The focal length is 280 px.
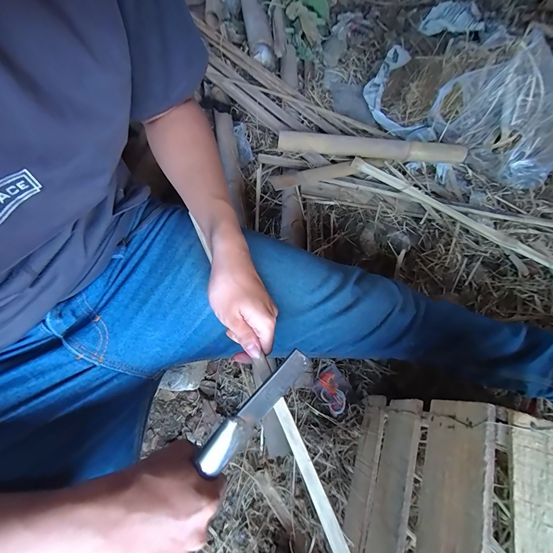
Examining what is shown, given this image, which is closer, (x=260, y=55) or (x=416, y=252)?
(x=416, y=252)

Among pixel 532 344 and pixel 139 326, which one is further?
pixel 532 344

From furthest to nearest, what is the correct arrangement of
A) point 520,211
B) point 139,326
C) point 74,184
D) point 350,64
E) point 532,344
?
point 350,64
point 520,211
point 532,344
point 139,326
point 74,184

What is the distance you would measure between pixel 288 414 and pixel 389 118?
0.867 meters

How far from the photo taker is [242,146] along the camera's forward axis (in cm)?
72.5

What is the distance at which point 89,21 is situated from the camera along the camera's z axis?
0.189 m

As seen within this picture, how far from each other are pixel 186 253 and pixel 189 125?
0.510ft

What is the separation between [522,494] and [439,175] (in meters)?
0.716

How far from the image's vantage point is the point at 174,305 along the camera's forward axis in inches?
13.57

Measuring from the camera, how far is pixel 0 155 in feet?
0.574

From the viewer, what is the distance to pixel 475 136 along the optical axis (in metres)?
0.662

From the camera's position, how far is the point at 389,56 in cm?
88.4

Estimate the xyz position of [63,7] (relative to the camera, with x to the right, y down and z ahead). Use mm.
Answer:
(-135, -170, 175)

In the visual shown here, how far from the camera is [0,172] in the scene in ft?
0.599

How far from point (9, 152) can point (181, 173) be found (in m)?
0.175

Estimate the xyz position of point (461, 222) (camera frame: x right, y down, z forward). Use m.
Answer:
(0.418, -0.122, 0.626)

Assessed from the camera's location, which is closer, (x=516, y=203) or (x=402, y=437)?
(x=402, y=437)

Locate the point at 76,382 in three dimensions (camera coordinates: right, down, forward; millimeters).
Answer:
(-217, 115, 300)

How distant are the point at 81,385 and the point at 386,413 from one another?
1.384 ft

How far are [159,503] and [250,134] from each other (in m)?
0.758

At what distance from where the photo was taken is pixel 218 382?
54.3 centimetres

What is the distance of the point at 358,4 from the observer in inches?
42.07

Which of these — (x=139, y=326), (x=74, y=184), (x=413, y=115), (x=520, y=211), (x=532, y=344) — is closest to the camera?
(x=74, y=184)
